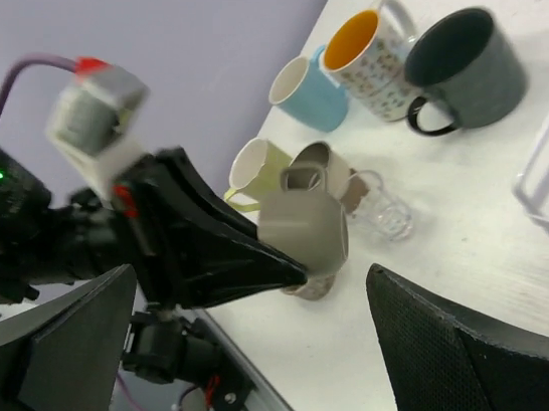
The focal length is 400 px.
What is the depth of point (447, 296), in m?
0.369
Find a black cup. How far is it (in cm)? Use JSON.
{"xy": [469, 72], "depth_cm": 35.6}
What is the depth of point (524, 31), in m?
0.424
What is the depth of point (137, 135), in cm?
75.0
